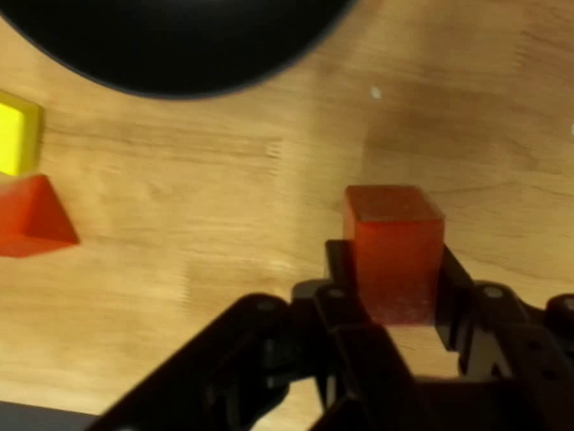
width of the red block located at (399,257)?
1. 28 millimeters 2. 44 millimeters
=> 1
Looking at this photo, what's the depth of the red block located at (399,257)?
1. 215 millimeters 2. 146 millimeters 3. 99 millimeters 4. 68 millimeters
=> 2
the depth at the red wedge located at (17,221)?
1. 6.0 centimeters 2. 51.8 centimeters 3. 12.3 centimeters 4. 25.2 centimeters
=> 4
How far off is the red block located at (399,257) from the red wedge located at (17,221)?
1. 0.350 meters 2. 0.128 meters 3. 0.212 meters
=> 3
